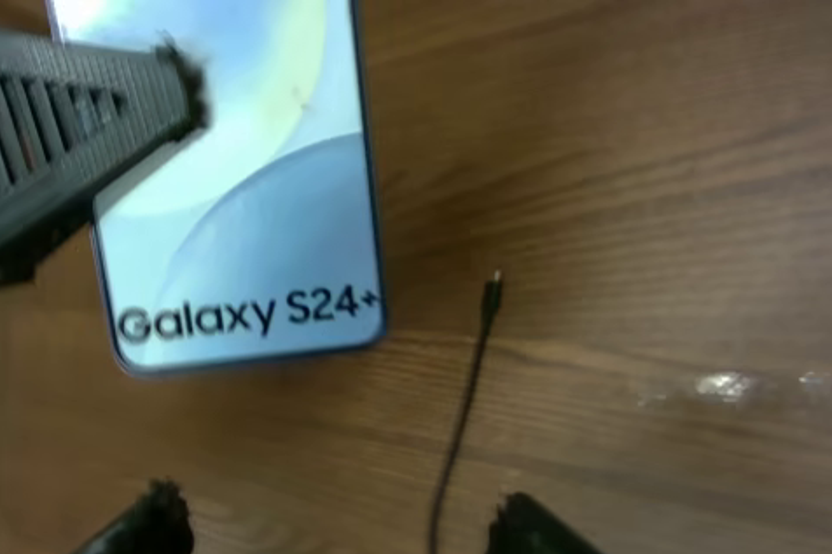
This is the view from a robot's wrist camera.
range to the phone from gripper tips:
8 cm
